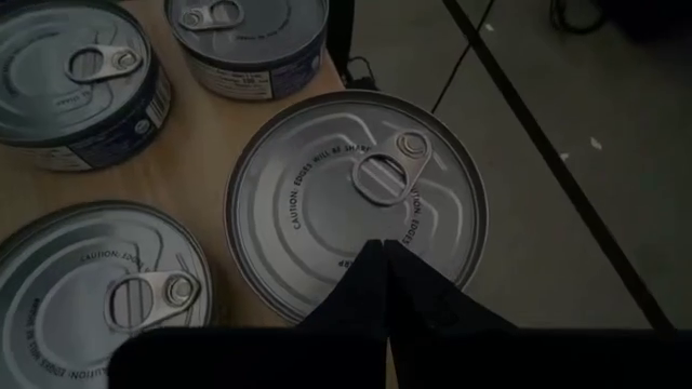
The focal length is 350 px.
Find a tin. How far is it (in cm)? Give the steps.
Location: (357, 172)
Edge pixels: (226, 226), (478, 172)
Size in the image = √((478 − 226)² + (226 − 172)²) = 258 px
Physical size ≈ 10.4 cm
Distance = focal length × physical size ÷ size in the image = 350 × 10.4 ÷ 258 = 14.1 cm
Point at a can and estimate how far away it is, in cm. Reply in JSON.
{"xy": [84, 86], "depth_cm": 15.7}
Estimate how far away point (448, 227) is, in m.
0.139
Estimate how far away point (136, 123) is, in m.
0.163
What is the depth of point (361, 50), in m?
1.472
